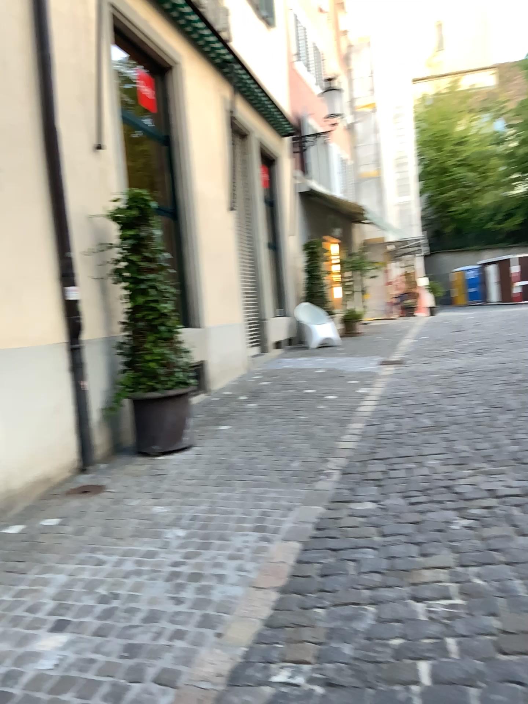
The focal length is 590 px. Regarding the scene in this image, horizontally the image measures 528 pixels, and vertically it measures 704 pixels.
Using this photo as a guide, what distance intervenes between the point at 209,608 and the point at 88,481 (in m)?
1.98

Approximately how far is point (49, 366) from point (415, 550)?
2678mm

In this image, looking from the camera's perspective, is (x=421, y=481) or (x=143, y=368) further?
(x=143, y=368)

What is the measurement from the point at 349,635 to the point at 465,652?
1.36 ft

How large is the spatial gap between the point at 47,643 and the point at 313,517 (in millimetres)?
1530

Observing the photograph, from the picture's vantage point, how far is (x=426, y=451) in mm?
4223

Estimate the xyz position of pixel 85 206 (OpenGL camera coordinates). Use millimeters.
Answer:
(-1416, 1101, -4684)

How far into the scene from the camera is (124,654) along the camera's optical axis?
7.32 feet

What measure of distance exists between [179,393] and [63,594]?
2.19 m

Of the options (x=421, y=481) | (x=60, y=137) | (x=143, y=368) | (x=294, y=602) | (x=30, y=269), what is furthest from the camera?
(x=143, y=368)

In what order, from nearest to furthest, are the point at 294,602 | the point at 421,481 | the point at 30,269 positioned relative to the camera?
the point at 294,602 → the point at 421,481 → the point at 30,269

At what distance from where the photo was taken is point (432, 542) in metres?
2.84

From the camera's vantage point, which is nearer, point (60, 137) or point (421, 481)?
point (421, 481)

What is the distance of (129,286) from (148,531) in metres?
2.19

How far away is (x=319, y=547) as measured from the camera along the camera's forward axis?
9.71 ft

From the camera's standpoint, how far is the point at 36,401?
12.9 feet

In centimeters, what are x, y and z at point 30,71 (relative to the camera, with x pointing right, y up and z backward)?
(-162, 191, -410)

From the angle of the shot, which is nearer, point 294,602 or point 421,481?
point 294,602

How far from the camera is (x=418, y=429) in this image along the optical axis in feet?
15.7

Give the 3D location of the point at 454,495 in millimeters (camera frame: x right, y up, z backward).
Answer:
(1095, -865, -3369)

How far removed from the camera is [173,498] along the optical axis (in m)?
3.81

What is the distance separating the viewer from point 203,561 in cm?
292

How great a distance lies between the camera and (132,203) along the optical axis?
15.8 feet
